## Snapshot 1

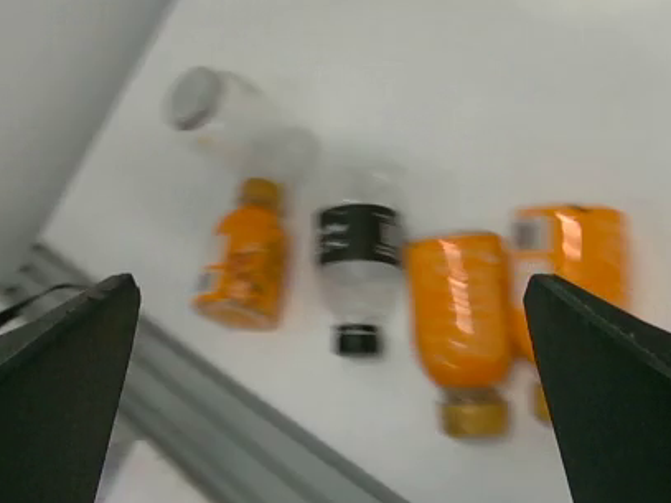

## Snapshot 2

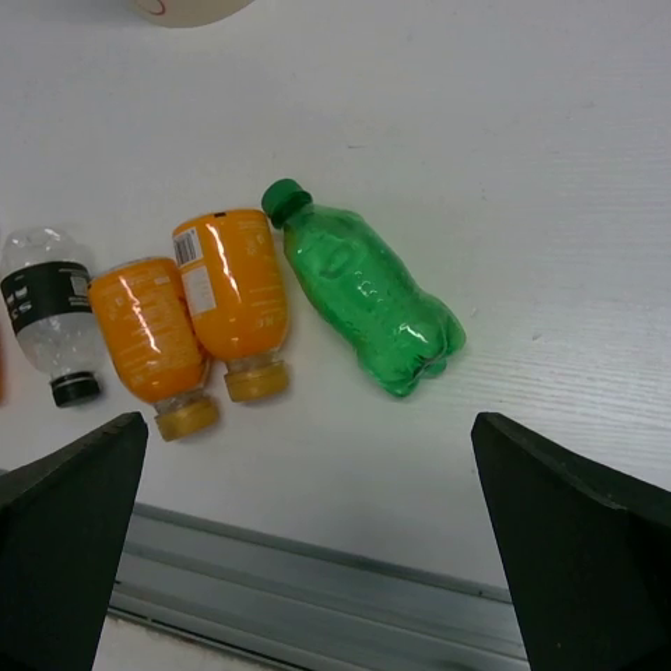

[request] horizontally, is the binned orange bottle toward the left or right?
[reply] left
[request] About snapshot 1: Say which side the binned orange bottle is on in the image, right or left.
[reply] right
